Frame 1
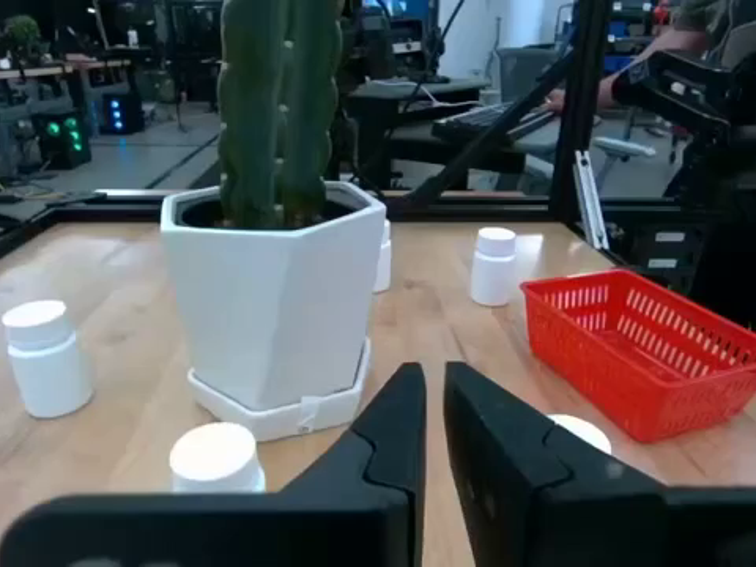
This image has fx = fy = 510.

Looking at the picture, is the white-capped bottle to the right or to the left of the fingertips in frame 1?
Right
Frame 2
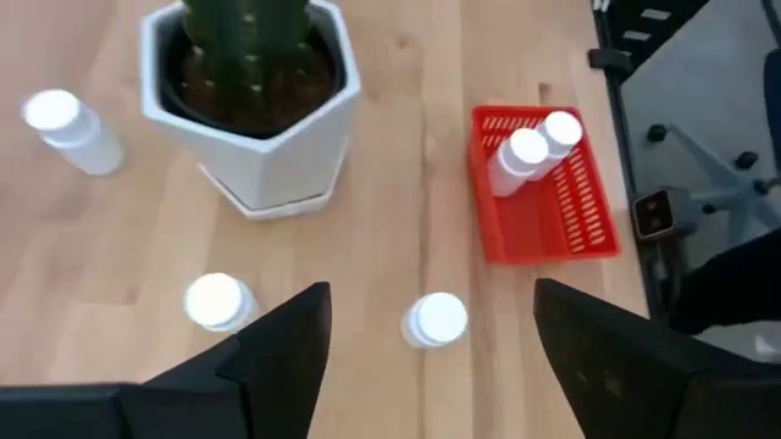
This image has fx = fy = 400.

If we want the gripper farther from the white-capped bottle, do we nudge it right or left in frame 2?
Right
